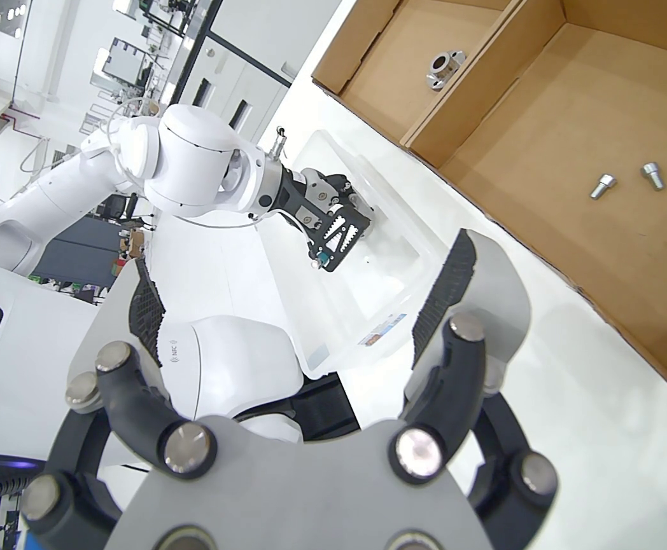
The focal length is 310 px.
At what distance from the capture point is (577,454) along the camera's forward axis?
0.256m

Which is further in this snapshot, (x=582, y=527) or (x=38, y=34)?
(x=38, y=34)

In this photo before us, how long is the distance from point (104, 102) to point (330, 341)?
22.848 feet

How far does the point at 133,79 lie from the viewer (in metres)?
4.346

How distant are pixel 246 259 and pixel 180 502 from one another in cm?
241.6

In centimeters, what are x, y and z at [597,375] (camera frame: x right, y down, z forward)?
(20.9, 8.0, 25.5)

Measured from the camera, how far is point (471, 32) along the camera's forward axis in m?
0.380

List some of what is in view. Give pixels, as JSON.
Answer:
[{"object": "clear tray", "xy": [388, 325]}]

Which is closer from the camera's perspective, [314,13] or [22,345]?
[22,345]

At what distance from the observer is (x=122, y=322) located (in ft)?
0.282

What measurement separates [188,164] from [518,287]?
0.945 ft

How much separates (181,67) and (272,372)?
900mm

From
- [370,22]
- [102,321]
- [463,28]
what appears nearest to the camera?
[102,321]

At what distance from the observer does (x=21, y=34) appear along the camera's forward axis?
3.990 m

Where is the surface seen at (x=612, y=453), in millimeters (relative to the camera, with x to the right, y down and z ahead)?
(209, 134, 240)

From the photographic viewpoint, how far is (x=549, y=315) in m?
0.285

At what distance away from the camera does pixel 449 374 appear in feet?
0.235

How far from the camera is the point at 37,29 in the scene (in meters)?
4.031
